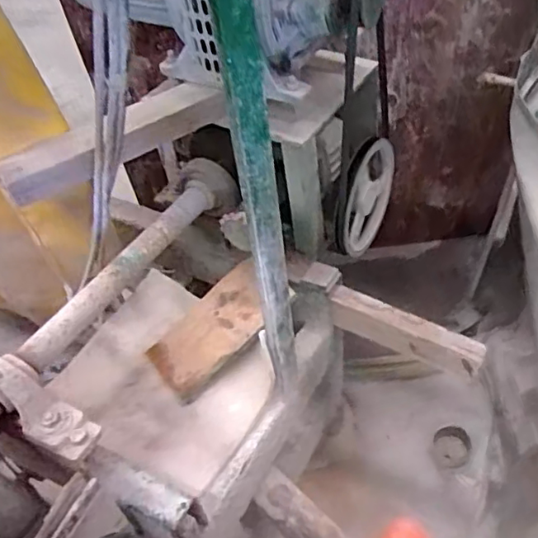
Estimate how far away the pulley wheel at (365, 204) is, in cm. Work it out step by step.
Edge pixels: (379, 137), (348, 256)
Real size ≈ 21.8 cm
Size in the image = √((379 - 348)² + (256 - 137)²) = 123 px
Focal length ≈ 570 px
Depth = focal length · real size / size in the image = 570 · 21.8 / 123 = 101.0 cm
